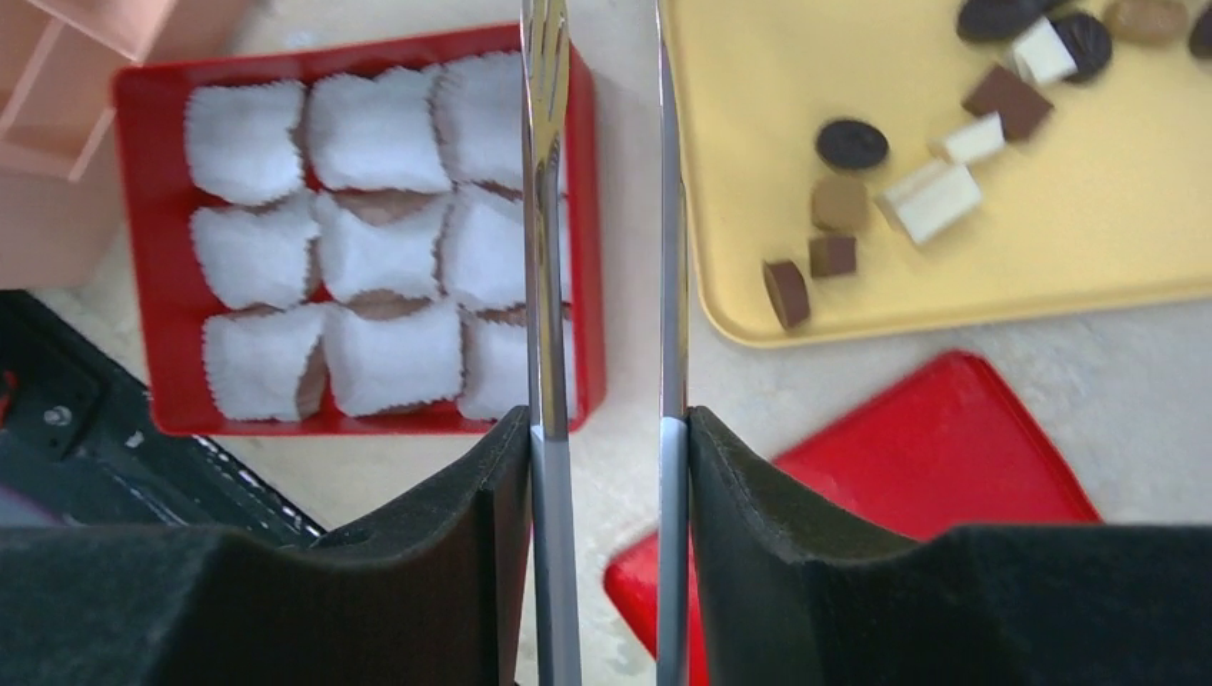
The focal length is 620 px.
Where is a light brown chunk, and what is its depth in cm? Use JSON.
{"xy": [839, 192], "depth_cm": 31.0}
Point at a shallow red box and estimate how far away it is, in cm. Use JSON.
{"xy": [153, 89], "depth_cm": 33.7}
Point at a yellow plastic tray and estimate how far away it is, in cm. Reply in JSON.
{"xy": [1084, 236], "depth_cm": 31.1}
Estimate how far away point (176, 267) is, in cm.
35.5
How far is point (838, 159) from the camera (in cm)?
30.9
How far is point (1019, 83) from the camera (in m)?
0.291
